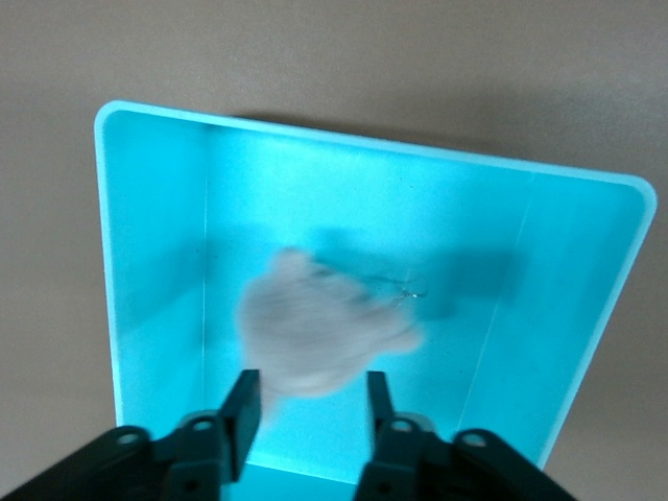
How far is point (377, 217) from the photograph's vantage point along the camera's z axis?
277 millimetres

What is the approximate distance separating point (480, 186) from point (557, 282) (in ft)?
0.25

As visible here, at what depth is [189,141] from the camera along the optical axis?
24.3 cm

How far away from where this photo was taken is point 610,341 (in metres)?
0.29

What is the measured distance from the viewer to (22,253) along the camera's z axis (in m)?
0.31

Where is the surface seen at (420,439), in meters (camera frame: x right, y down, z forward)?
(0.023, 0.051, 0.112)

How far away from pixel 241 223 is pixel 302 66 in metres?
0.11

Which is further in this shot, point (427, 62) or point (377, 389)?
point (427, 62)

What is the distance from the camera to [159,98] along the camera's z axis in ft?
0.86

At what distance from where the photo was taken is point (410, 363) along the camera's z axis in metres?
0.32

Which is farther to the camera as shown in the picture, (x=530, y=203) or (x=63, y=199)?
(x=63, y=199)

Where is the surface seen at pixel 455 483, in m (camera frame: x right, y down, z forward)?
(0.031, 0.059, 0.104)

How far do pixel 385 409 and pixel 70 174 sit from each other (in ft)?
0.92

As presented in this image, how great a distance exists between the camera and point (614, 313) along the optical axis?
11.30 inches

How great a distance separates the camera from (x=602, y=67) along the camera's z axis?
9.23 inches

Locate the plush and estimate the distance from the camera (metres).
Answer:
[313,333], 0.261 metres

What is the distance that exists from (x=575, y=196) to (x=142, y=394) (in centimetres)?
27.8

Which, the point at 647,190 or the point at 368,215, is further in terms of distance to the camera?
the point at 368,215
